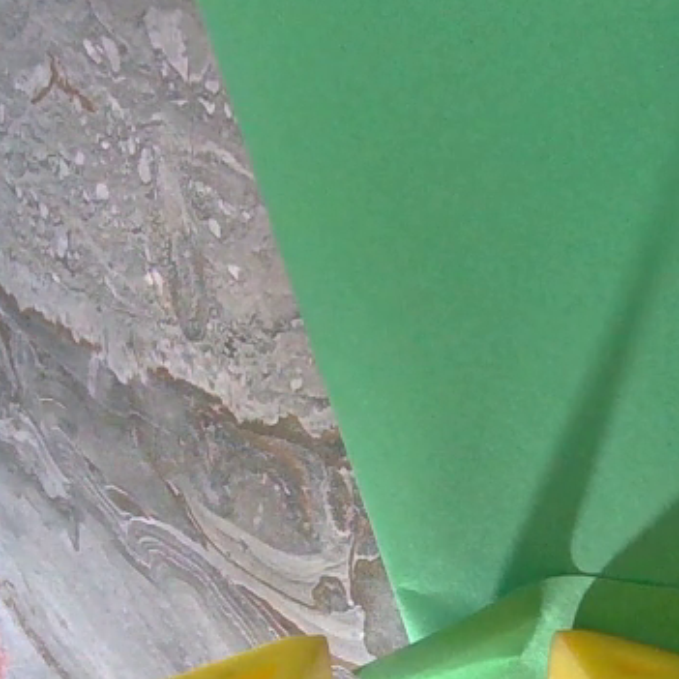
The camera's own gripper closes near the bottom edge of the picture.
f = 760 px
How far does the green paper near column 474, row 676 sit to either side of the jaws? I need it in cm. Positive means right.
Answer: 0.3
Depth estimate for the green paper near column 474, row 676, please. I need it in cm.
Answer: 10.1
